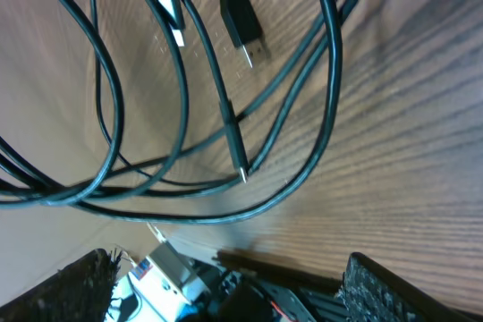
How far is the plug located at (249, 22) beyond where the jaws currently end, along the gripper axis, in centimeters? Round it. 11
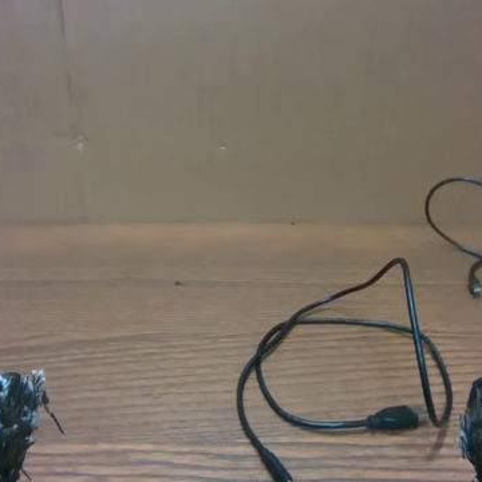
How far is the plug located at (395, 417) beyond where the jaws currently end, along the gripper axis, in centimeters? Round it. 16
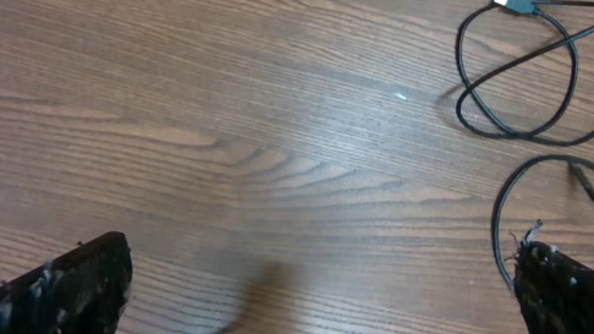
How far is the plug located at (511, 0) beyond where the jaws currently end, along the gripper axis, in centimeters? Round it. 34
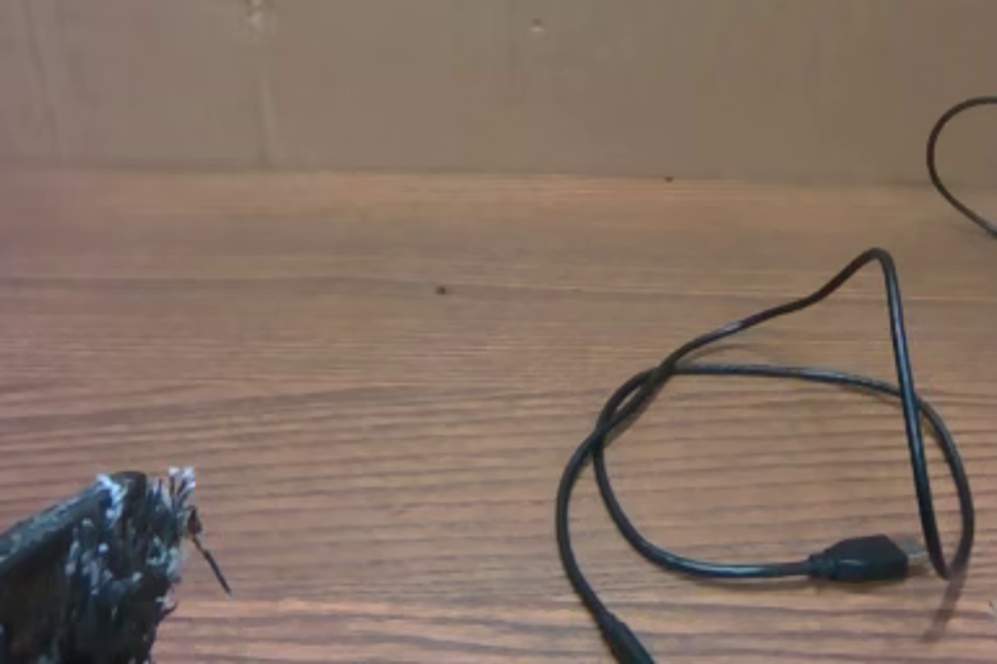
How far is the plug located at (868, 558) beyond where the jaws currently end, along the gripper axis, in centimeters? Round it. 16
